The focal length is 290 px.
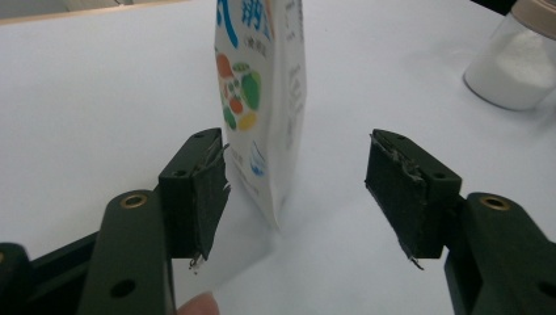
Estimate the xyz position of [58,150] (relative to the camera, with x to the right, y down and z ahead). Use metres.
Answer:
(-0.148, -0.005, 0.190)

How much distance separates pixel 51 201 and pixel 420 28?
468 mm

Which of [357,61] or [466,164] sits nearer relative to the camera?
[466,164]

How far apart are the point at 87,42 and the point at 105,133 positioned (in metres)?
0.133

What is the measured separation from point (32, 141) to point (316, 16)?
34.6cm

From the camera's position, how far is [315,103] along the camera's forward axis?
0.262 m

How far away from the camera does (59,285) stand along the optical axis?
0.201ft

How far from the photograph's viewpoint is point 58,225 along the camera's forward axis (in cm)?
15.8

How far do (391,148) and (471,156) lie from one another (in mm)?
200

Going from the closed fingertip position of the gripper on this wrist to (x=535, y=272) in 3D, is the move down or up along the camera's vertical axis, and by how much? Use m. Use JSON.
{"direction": "down", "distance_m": 0.019}

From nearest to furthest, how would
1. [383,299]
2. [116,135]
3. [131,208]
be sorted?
1. [131,208]
2. [383,299]
3. [116,135]

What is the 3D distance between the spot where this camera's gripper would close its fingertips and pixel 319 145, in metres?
0.119

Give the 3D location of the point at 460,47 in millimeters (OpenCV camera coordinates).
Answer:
(251, -151, 387)

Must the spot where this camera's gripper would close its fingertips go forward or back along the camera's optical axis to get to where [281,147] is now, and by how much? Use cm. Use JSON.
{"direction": "forward", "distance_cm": 2.9}

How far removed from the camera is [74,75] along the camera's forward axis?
0.793ft

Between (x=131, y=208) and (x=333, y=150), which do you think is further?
(x=333, y=150)

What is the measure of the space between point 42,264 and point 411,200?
9.3 cm

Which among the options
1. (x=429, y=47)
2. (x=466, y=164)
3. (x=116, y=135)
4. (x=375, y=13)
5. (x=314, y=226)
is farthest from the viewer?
(x=375, y=13)

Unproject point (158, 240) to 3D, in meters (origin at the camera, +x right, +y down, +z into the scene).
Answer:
(-0.026, 0.018, 0.061)

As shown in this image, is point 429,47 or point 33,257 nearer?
point 33,257

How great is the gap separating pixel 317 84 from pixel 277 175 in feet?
0.532

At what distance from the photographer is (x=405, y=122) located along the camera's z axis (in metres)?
0.263

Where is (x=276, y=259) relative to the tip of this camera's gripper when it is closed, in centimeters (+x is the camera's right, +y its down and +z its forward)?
(-1.1, 5.6, 5.1)

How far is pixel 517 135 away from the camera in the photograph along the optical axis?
0.905ft

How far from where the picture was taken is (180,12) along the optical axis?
1.122 ft

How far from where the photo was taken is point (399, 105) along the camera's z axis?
0.279 meters

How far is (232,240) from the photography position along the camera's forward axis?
6.53 inches
